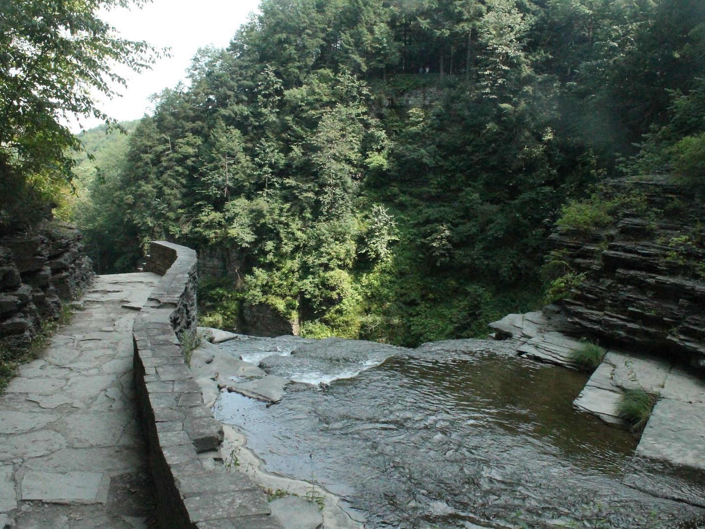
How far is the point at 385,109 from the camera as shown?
22.3 meters

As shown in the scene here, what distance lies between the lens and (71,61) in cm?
659

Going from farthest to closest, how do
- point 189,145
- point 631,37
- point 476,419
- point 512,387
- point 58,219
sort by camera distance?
1. point 189,145
2. point 631,37
3. point 58,219
4. point 512,387
5. point 476,419

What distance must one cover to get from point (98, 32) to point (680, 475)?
28.7 feet

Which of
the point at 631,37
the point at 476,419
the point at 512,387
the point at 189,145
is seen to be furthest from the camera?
the point at 189,145

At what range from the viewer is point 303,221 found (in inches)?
721

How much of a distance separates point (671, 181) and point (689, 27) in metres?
7.43

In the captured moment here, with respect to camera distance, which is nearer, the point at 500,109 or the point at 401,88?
the point at 500,109

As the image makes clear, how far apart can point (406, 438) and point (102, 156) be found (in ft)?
160

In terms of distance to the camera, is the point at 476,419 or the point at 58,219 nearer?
the point at 476,419

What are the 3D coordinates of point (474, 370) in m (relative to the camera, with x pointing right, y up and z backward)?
(1.70, -1.48, -6.38)

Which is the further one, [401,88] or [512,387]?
[401,88]

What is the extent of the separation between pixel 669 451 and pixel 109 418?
497 cm

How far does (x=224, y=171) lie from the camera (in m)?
20.6

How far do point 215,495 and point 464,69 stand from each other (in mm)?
24959

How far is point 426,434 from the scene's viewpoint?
4452 millimetres

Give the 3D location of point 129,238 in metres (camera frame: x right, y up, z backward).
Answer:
(-12.55, 1.46, -25.28)

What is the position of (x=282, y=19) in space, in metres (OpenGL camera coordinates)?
(-3.64, 12.65, -23.37)

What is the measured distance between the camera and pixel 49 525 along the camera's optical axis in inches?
103

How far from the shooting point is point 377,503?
3307 millimetres

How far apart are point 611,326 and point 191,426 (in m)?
6.09

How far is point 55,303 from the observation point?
6.08m

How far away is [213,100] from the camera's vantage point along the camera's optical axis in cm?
2396
